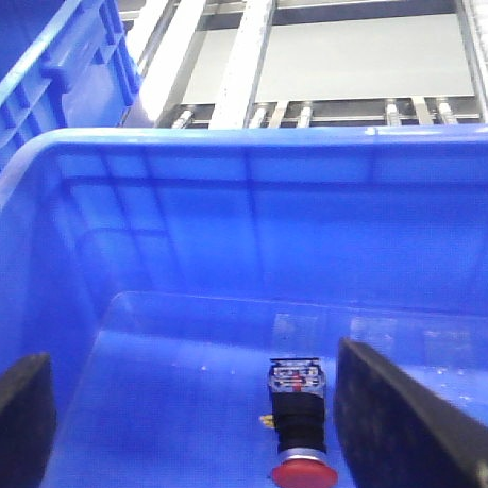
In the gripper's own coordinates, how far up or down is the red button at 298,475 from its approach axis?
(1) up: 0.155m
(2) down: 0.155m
2
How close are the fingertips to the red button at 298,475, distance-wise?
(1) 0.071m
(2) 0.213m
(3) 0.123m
2
